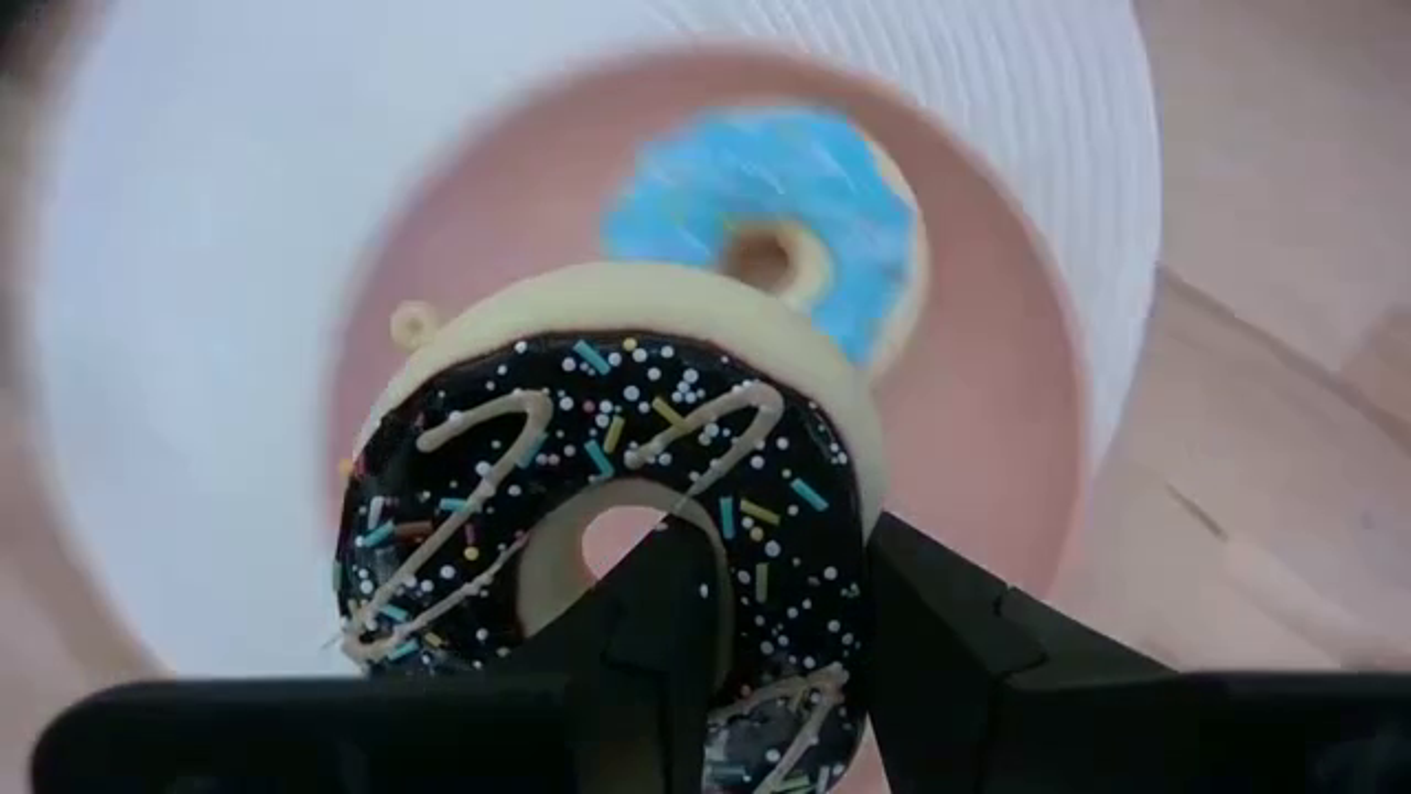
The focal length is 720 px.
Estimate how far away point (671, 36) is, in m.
0.209
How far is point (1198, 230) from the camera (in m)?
0.177
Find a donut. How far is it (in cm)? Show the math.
Location: (766, 179)
Edge pixels: (643, 150), (926, 273)
Size in pixels = √((926 - 643)² + (273 - 150)²) = 309 px
Actual size ≈ 7.3 cm
Distance = focal length × actual size / size in pixels = 720 × 7.3 / 309 = 17.0 cm
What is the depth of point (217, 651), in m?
0.223
